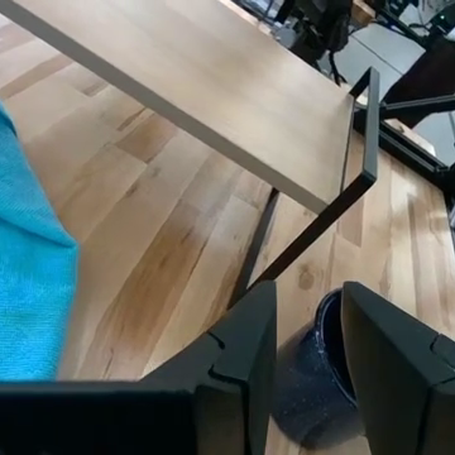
Is the claw hovering to the right of the black speckled mug near [316, 416]? Answer in JSON.
Answer:
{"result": false}
As seen in this image, should the gripper go up or down to move away from the black speckled mug near [316, 416]? Answer in JSON.
Answer:
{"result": "up"}
